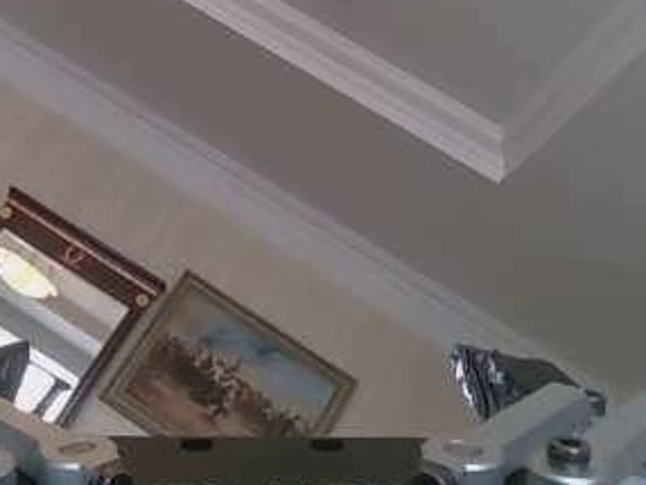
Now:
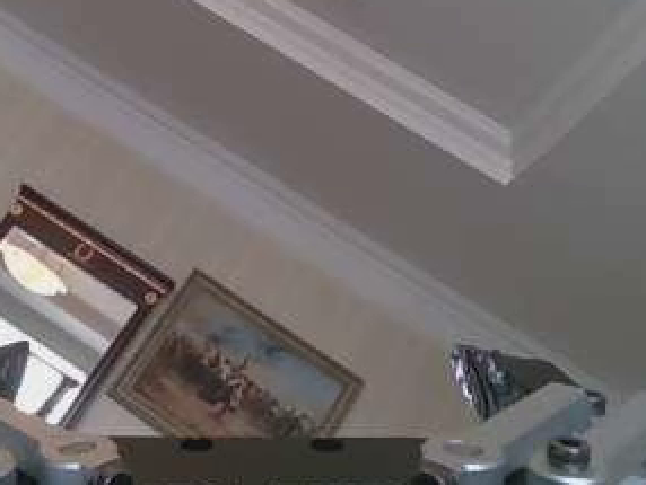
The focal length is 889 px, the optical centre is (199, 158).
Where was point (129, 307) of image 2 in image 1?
[121, 309]
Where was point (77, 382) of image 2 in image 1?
[69, 385]
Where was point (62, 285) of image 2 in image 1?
[52, 288]
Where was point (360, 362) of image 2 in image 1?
[354, 362]
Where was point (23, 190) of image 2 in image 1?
[12, 193]
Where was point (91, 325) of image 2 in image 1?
[82, 328]
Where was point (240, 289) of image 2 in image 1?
[232, 291]
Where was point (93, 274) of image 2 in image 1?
[84, 276]
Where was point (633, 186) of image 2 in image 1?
[627, 182]
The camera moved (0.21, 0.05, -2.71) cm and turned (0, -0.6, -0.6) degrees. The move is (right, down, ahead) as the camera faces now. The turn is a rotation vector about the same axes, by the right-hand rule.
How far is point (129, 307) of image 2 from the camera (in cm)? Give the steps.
Same point in image 1: (121, 309)
Lens distortion: small
With the camera's turn undone = (121, 309) rotated by (0, 0.6, 0.6) degrees = (129, 308)
Disparity in y = 308 − 307 = 1 px, too small to triangulate
Depth ≈ 349.7 cm
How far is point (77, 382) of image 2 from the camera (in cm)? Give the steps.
Same point in image 1: (69, 385)
Lens distortion: small
With the camera's turn undone = (69, 385) rotated by (0, 0.6, 0.6) degrees = (76, 383)
Disparity in x = 76 − 77 = -1 px, too small to triangulate
Depth ≈ 337.0 cm
